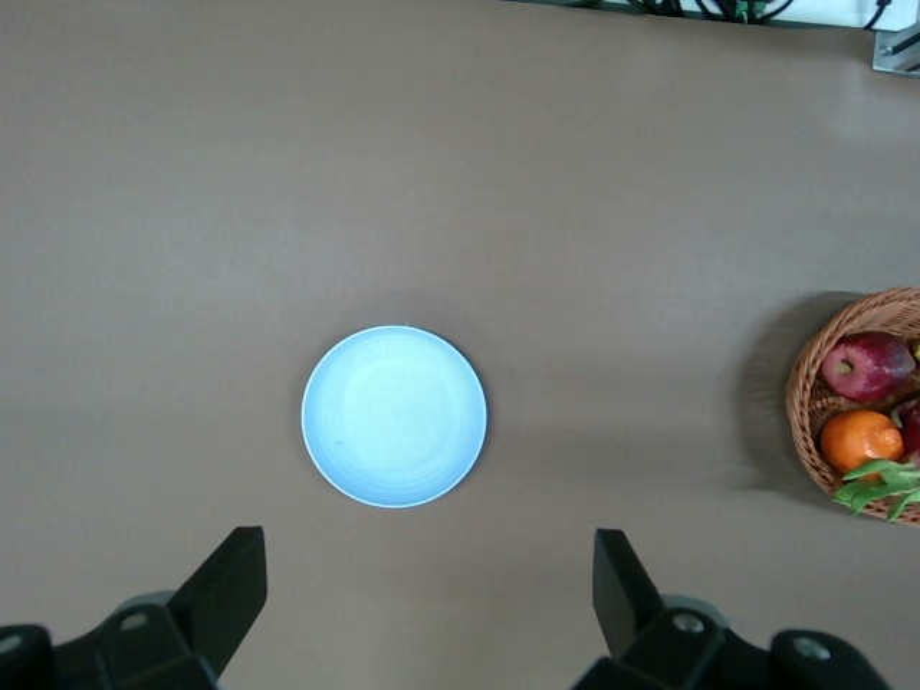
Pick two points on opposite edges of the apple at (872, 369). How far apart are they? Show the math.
Real span ~ 7.1 cm
Edges: (841, 338), (893, 390)
Span in pixels = sqrt((893 - 841)**2 + (390 - 338)**2) = 74 px
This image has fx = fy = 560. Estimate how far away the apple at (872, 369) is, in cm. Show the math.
Depth = focal length * real span / span in pixels = 560 * 7.1 / 74 = 53.7 cm
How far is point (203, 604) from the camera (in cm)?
11.6
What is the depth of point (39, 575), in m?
0.620
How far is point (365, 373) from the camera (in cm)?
61.2
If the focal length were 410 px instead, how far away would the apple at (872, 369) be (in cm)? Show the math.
Depth = focal length * real span / span in pixels = 410 * 7.1 / 74 = 39.3 cm
